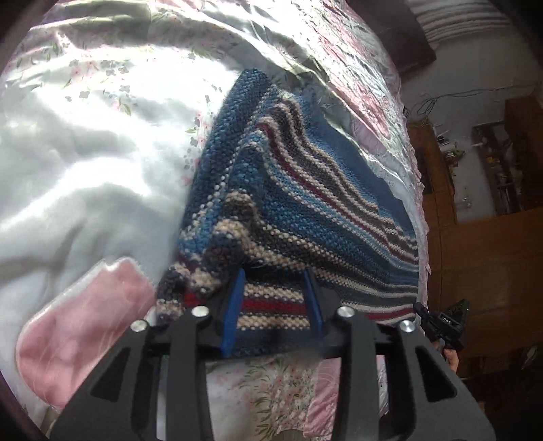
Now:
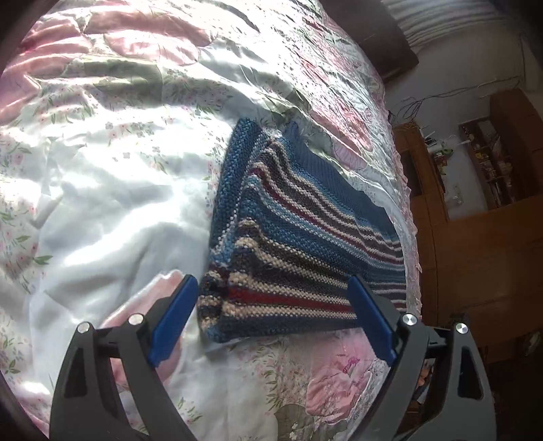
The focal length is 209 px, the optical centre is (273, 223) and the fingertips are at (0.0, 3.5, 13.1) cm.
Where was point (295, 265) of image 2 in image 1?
[302, 262]
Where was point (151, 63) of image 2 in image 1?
[141, 2]
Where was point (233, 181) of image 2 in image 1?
[226, 137]
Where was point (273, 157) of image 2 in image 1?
[285, 114]
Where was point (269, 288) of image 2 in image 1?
[257, 291]
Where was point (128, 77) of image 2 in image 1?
[111, 15]
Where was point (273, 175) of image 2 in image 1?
[284, 137]
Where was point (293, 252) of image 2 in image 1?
[301, 244]
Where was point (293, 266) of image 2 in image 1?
[298, 264]
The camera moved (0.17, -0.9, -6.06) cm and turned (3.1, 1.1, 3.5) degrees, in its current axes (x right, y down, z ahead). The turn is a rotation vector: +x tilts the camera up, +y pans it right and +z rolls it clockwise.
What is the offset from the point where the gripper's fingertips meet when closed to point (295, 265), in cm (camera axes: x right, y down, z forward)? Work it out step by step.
In image 1: (302, 262)
Lens distortion: small
Corrected for the turn = (302, 262) rotated by (-3.1, -1.1, -3.5) degrees = (301, 272)
Shift in y = 272 − 265 = 7 px, too small to triangulate
Depth by eye ≈ 20.6 cm
Right of the camera = (x − centre x) × depth / focal length = (295 − 273) × 20.6 / 209 = 2.2 cm
Down from the camera = (y − centre y) × depth / focal length = (265 − 223) × 20.6 / 209 = 4.1 cm
Offset = (right, down, depth) − fingertips = (2.2, 4.1, 20.6) − (0.0, 3.5, 13.1) = (2.2, 0.6, 7.5) cm
Between the fingers? no
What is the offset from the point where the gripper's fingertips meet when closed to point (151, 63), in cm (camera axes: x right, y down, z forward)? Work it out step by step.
In image 1: (141, 2)
Lens distortion: too large to triangulate
Depth by eye ≈ 13.4 cm
Right of the camera ≈ -12.0 cm
Down from the camera ≈ -15.9 cm
Offset = (right, down, depth) − fingertips = (-12.0, -15.9, 13.4) − (0.0, 3.5, 13.1) = (-12.0, -19.4, 0.3) cm
Between the fingers? no
